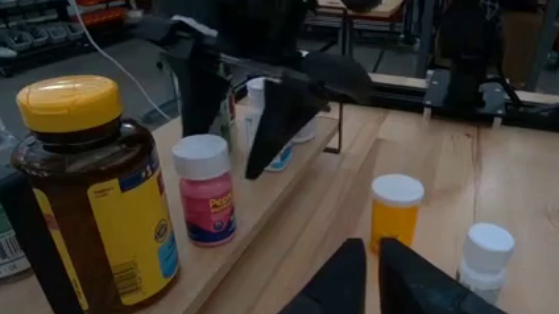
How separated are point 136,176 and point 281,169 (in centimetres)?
20.3

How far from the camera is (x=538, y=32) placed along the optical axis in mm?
2083

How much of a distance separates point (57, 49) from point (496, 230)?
4.162 metres

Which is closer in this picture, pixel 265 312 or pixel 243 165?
pixel 265 312

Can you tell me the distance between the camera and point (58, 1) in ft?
12.803

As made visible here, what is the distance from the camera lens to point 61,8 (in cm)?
393.0

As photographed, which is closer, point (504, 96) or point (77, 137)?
point (77, 137)

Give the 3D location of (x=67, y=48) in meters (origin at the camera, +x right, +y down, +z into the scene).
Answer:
(-1.747, -0.900, 3.900)

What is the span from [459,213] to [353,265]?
0.394 m

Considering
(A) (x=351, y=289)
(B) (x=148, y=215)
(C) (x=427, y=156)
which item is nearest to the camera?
(A) (x=351, y=289)

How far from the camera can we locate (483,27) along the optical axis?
57.2 cm

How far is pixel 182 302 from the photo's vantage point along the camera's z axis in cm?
28.5

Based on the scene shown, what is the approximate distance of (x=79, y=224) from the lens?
0.793 ft

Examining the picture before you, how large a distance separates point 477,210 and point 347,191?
0.145m

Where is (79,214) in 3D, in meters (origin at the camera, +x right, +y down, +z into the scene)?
(-0.104, 0.031, 0.239)

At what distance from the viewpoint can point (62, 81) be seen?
9.79 inches

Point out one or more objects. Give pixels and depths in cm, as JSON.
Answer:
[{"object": "pink bottle", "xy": [206, 190], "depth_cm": 30.9}]

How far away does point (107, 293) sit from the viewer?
0.266 m
